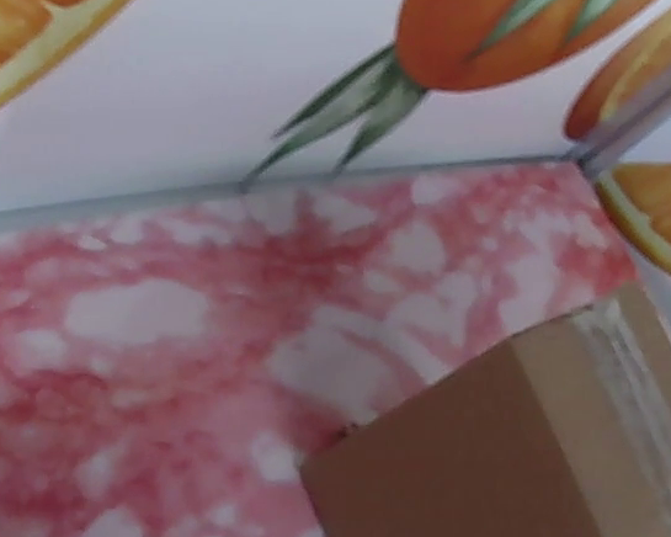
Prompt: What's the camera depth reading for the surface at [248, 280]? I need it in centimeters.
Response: roughly 48.4 cm

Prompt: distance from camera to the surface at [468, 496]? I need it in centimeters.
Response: roughly 34.7 cm

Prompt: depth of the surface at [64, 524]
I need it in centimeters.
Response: roughly 34.5 cm

